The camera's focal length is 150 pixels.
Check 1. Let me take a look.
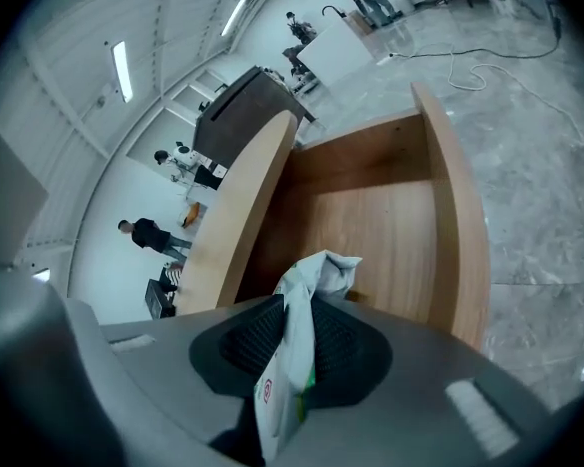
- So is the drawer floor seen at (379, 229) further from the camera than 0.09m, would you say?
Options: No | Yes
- Yes
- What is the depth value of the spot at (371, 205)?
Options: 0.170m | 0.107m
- 0.170m
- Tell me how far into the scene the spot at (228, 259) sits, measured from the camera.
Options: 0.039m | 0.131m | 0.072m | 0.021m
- 0.131m
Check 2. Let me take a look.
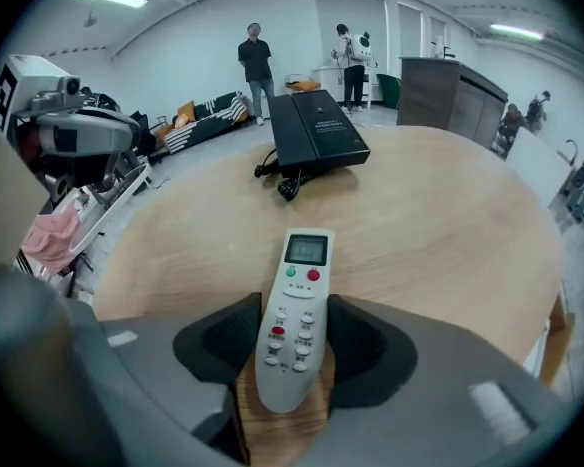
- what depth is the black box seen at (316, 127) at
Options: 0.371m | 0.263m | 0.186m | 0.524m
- 0.186m
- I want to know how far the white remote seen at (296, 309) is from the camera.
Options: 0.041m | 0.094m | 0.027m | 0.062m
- 0.094m
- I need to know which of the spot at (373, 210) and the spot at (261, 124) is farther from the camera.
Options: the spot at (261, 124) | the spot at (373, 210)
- the spot at (261, 124)
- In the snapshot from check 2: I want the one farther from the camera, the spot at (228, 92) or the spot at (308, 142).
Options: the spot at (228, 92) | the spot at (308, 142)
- the spot at (228, 92)
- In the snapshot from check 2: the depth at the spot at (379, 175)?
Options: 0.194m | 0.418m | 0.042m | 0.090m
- 0.194m
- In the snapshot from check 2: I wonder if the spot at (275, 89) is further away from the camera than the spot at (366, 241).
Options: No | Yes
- Yes
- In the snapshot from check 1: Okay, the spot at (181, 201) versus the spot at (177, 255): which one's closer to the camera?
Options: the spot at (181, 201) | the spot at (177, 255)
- the spot at (177, 255)
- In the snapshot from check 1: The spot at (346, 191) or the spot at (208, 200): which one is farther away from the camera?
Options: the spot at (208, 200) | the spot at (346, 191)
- the spot at (208, 200)
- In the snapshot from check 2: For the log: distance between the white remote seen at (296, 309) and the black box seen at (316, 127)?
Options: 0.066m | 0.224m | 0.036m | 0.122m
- 0.224m
